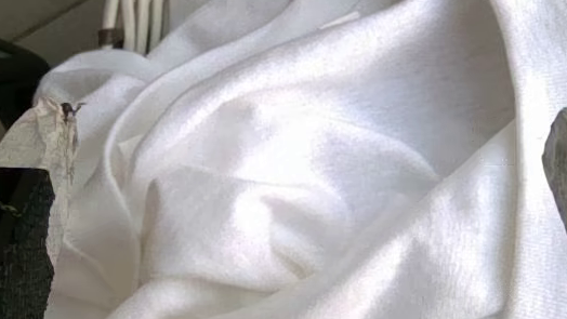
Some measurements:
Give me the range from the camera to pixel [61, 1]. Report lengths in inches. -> Close to 23.7 inches.
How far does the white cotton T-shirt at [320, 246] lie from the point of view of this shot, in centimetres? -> Around 17.2 centimetres.
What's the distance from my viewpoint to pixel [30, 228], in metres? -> I'd estimate 0.095 metres.
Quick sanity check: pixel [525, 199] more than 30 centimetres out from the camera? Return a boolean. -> false
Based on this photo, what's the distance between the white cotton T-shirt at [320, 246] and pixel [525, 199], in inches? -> About 1.9 inches.
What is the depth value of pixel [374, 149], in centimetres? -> About 18.0 centimetres from the camera.
